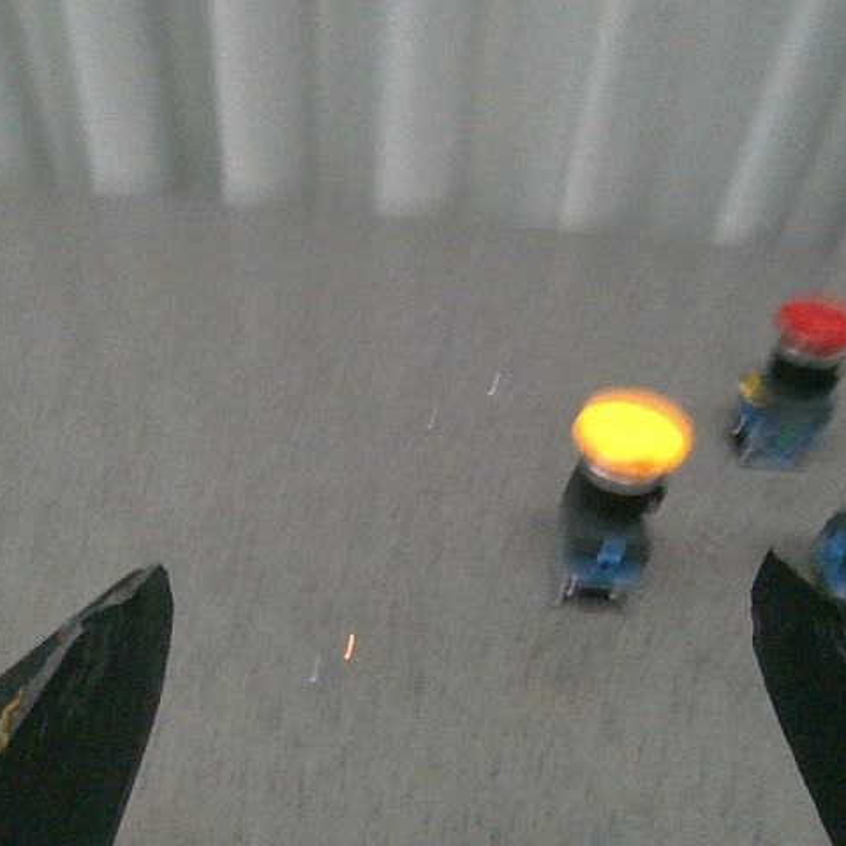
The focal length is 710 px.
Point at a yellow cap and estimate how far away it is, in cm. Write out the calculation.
Location: (635, 436)
Opposite edges: (582, 409), (683, 459)
Size in pixels = √((683 - 582)² + (459 - 409)²) = 113 px
True size ≈ 3.8 cm
Distance from the camera = focal length · true size / size in pixels = 710 · 3.8 / 113 = 23.9 cm
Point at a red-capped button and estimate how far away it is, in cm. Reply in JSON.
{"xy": [822, 325], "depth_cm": 31.1}
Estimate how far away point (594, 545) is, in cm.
24.3
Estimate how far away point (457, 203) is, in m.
0.635
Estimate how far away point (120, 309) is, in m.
0.472
